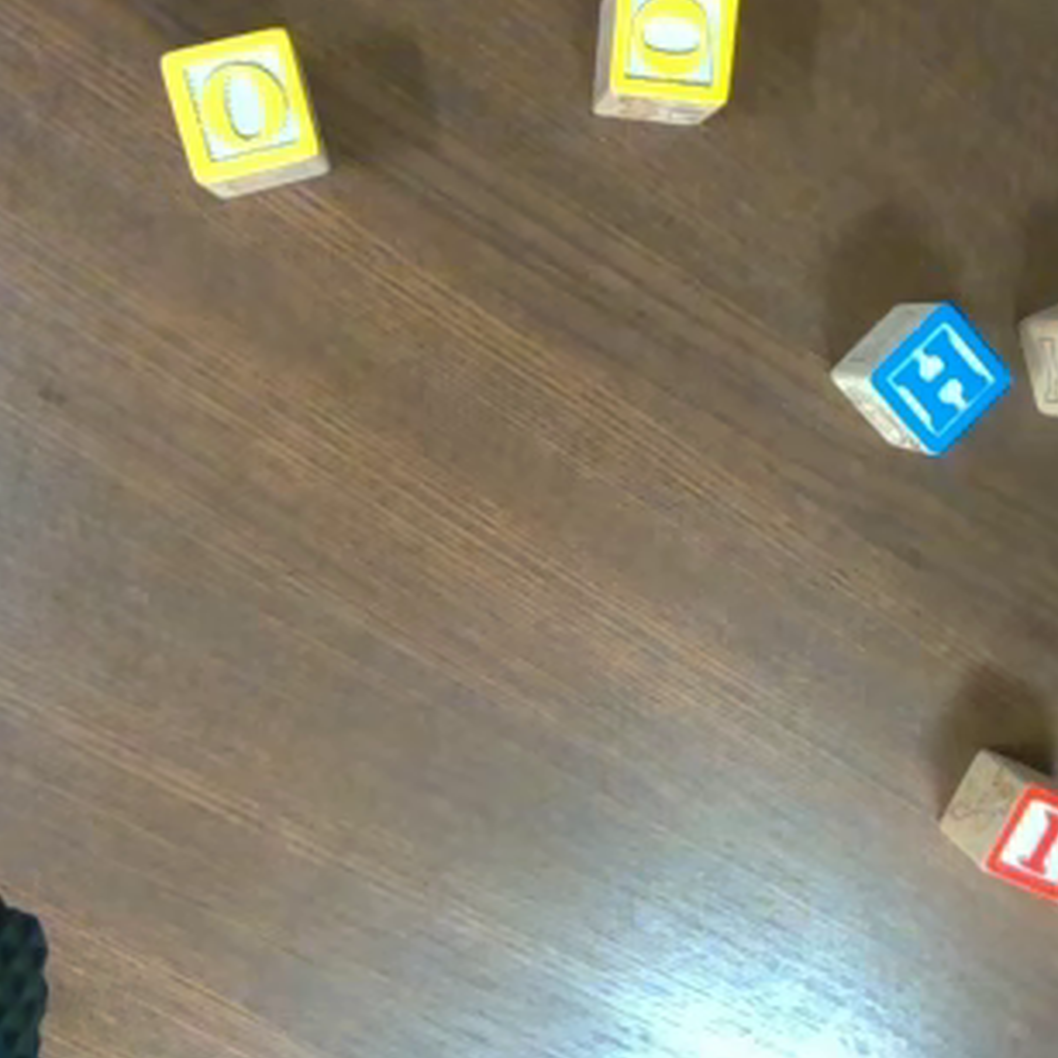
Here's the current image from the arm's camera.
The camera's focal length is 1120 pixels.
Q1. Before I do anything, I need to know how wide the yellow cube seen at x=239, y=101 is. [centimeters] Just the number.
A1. 3.1

